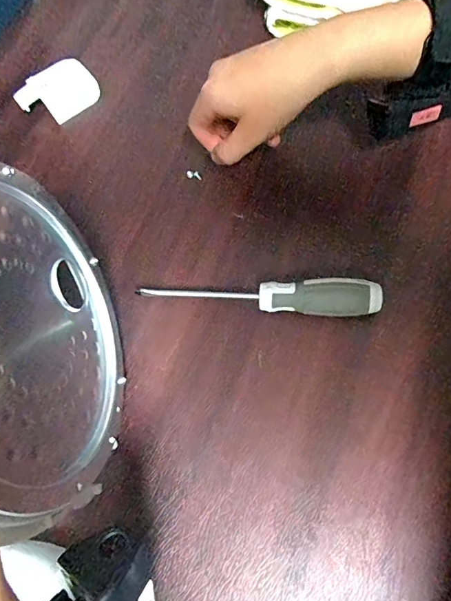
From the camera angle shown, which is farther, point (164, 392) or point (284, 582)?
point (164, 392)

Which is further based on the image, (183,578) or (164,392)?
(164,392)

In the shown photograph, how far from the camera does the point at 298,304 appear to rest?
0.320 meters

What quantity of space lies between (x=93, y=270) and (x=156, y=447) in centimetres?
13.5

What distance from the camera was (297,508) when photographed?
281 mm

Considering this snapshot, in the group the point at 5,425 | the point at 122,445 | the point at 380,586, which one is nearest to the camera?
the point at 5,425

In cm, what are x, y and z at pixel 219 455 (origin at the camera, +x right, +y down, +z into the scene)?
(-0.4, 10.8, 29.9)

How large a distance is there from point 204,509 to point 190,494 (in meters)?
0.013

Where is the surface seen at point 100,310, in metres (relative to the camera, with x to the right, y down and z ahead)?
(-0.091, 0.007, 0.312)

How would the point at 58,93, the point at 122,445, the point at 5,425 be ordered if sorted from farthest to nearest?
the point at 58,93
the point at 122,445
the point at 5,425

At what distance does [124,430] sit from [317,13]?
1.478 ft

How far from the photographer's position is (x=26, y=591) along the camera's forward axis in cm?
24.4

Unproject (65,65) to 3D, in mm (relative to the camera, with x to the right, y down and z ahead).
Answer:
(-175, -256, 470)

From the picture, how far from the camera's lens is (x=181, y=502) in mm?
290

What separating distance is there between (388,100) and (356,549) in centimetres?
33.8

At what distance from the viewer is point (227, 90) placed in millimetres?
320

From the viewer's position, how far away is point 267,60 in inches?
12.16

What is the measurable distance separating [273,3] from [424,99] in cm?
21.6

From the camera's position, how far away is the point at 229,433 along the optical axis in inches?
11.99

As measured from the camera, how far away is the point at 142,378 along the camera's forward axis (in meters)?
0.330

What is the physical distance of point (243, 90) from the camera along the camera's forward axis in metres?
0.314

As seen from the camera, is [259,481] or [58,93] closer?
[259,481]

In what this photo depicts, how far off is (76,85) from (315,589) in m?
0.496
